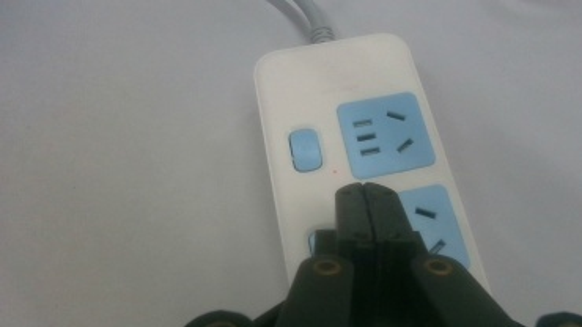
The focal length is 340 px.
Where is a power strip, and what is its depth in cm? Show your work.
Pixel: (348, 123)
Edge pixels: (272, 187), (446, 158)
Apparent size = sqrt((446 - 272)^2 + (187 - 158)^2) = 176 px
Actual size: about 7.0 cm
Depth = focal length * actual size / apparent size = 340 * 7.0 / 176 = 13.5 cm
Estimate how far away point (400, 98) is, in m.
0.144
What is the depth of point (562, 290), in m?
0.151
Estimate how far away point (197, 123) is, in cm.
17.2
